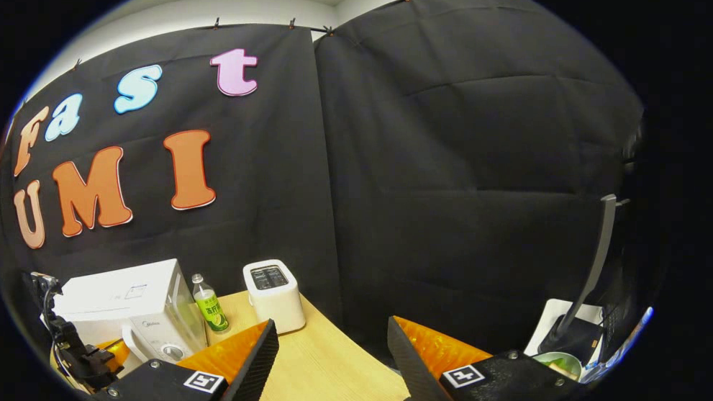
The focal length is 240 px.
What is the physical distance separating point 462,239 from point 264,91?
3.229 feet

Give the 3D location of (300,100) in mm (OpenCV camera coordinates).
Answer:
(-235, -517, 923)

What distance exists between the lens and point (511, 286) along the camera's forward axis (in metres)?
0.51

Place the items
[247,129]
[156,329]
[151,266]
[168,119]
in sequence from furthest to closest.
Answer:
[247,129]
[168,119]
[151,266]
[156,329]

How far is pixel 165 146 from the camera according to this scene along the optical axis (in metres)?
0.57

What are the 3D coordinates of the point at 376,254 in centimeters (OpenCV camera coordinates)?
(8.2, 23.7, 87.0)

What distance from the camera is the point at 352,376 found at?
0.34m

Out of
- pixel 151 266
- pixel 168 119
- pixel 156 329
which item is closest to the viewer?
pixel 156 329

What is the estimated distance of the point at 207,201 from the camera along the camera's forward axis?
2.289 ft

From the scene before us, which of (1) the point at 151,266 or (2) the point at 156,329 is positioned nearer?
(2) the point at 156,329

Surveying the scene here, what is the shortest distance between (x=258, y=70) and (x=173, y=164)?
0.58 meters

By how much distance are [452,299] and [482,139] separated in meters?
0.57

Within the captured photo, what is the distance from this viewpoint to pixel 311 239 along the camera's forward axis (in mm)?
980

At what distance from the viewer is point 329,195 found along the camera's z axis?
1023 millimetres

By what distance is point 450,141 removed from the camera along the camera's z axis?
637mm

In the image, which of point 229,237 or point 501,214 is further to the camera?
point 229,237

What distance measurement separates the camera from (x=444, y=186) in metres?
0.67

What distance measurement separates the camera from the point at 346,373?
35.3 centimetres

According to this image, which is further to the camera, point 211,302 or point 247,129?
point 247,129

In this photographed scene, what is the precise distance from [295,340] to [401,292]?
463mm

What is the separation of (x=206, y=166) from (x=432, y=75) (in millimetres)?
855

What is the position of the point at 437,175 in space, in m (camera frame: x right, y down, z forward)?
(0.253, -0.091, 0.678)

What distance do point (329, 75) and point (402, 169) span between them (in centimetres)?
64.7
